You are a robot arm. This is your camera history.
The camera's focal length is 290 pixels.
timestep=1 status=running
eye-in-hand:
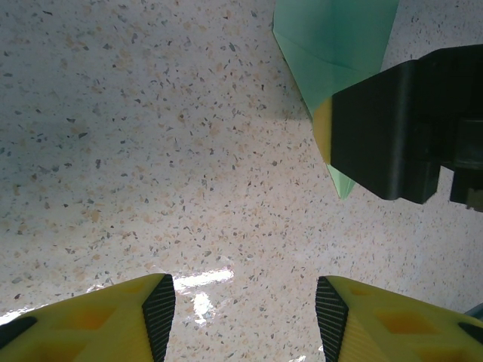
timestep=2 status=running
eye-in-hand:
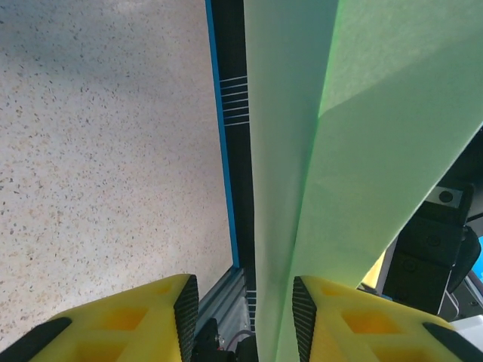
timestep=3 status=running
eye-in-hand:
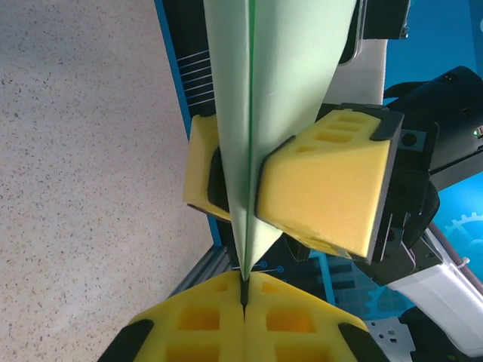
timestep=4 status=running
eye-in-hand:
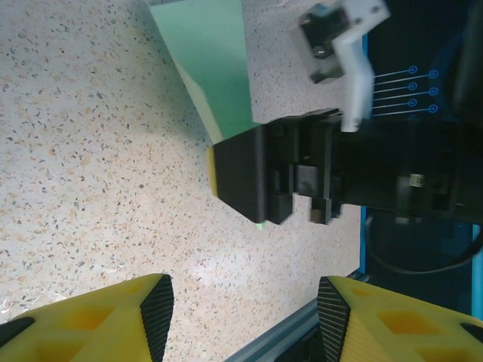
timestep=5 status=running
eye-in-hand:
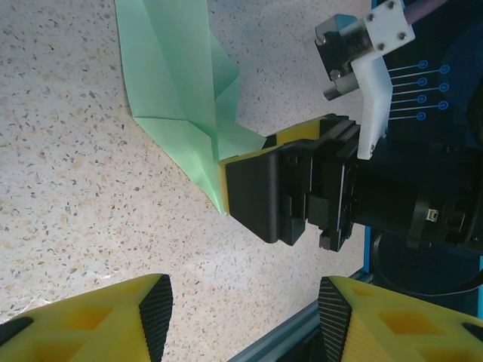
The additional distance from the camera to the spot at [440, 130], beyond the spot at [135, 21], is 39 cm.
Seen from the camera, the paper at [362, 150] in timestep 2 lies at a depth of 8 cm.
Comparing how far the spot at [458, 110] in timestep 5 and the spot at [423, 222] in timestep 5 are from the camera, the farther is the spot at [458, 110] in timestep 5.
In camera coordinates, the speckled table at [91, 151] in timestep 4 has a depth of 21 cm.
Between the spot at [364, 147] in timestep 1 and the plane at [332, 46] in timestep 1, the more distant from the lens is the plane at [332, 46] in timestep 1.
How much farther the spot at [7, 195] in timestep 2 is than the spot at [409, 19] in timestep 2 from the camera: 16 cm.
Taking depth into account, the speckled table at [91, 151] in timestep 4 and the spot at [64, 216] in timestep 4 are 5 cm apart.
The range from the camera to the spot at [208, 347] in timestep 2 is 48 cm.
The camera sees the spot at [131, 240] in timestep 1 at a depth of 15 cm.
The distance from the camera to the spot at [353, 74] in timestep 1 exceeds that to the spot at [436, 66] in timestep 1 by 11 cm.
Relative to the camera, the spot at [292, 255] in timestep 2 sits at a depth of 10 cm.
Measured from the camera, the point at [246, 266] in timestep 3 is 8 cm away.
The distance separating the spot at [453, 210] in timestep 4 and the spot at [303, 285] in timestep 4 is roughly 33 cm.
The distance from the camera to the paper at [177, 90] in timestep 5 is 25 cm.
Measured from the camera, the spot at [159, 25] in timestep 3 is 63 cm away.
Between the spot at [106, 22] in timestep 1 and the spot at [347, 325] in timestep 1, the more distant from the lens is the spot at [106, 22] in timestep 1.
